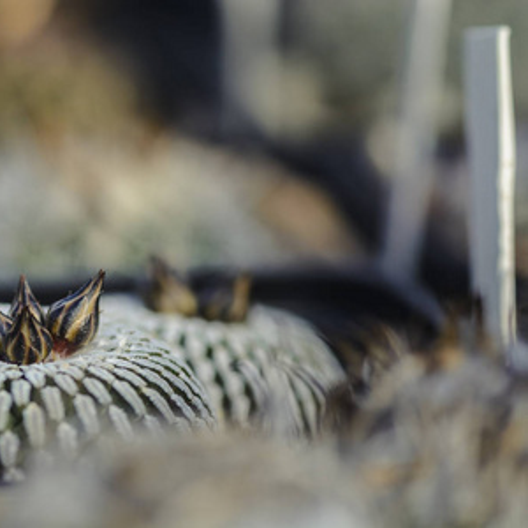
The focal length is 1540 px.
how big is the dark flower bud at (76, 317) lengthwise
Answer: 0.01 metres
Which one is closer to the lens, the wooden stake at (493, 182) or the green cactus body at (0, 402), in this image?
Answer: The green cactus body
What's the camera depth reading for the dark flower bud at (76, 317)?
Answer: 0.17 metres
